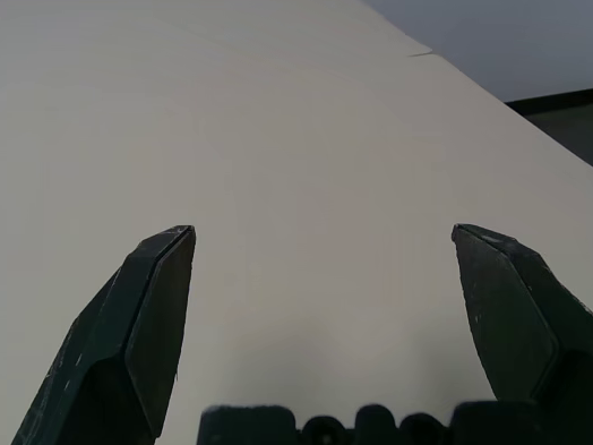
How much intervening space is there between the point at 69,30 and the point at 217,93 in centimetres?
29.4

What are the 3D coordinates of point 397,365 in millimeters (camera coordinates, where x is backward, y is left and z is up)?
(-188, -42, -60)

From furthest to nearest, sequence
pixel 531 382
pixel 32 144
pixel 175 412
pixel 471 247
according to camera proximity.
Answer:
pixel 32 144, pixel 175 412, pixel 471 247, pixel 531 382

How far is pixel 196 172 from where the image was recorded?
0.985 feet

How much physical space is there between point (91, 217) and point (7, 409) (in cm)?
11.8

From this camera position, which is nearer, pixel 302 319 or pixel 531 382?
pixel 531 382

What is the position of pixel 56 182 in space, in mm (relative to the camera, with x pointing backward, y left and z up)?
(-294, 161, 27)

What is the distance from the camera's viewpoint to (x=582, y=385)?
7.6 cm

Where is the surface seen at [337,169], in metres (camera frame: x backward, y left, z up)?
(-0.299, -0.028, 0.036)

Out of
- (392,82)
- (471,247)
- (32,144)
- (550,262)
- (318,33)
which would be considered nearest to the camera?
(471,247)

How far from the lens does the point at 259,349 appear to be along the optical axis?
196mm

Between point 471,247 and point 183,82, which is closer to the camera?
point 471,247

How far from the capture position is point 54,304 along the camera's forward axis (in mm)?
217

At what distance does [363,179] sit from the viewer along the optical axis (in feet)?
0.949

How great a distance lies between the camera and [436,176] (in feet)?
0.955

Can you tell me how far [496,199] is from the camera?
271 mm

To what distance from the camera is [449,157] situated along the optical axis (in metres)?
0.307

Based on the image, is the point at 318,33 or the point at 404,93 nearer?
the point at 404,93

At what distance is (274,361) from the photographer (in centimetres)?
19.1

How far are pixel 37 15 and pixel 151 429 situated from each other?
69.2cm

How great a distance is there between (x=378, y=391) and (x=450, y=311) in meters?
0.055

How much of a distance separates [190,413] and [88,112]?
11.47 inches

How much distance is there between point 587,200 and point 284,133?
204 millimetres
